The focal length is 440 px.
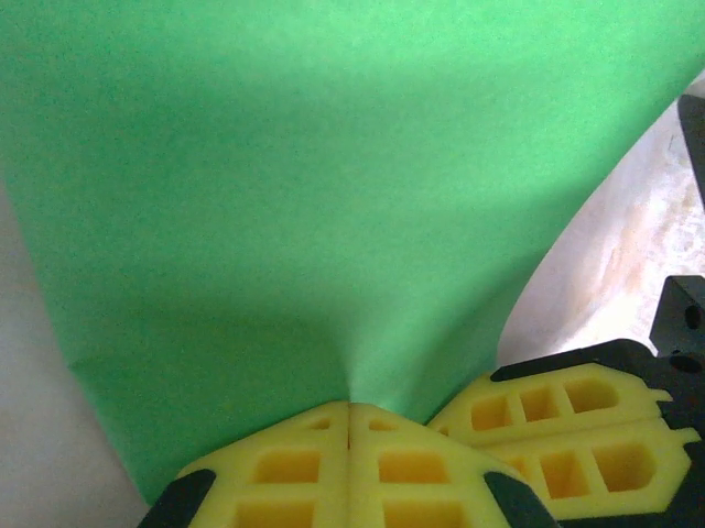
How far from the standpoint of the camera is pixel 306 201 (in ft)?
0.23

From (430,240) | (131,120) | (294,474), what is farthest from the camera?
(430,240)

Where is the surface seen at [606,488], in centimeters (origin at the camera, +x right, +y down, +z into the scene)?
(5.1, 4.3, 8.3)

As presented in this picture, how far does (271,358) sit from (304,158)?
3.5 cm

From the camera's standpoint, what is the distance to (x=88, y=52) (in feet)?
0.15

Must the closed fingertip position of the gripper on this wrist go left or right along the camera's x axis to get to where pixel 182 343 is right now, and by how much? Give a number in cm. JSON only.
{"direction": "left", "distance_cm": 2.5}

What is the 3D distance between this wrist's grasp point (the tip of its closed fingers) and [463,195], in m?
0.06

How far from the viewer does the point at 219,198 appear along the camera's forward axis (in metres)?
0.06

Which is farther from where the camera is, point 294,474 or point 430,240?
point 430,240

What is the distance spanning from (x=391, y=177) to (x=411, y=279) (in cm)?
2.5

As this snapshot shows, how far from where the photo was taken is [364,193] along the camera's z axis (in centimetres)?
8.0

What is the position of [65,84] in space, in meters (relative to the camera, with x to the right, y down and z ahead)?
(-0.030, -0.020, 0.045)

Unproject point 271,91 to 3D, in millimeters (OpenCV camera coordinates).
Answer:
(-10, -25, 61)

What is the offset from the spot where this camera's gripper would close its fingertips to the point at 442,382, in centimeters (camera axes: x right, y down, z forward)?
(2.5, -0.3, 2.2)

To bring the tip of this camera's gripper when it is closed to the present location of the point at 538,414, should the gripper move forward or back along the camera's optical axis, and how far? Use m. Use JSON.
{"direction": "forward", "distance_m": 0.018}

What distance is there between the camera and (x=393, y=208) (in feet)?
0.28

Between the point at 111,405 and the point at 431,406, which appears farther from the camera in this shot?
the point at 431,406

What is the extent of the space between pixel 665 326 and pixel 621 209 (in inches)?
2.57

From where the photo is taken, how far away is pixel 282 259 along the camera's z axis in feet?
0.24

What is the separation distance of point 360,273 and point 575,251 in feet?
0.35

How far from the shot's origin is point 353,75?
2.70 inches

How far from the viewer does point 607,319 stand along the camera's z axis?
199 millimetres

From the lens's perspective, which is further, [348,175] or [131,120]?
[348,175]

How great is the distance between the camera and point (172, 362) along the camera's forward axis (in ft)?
0.21

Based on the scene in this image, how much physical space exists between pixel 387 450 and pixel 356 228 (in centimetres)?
3.9

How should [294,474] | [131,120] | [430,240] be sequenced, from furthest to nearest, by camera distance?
[430,240] > [294,474] > [131,120]
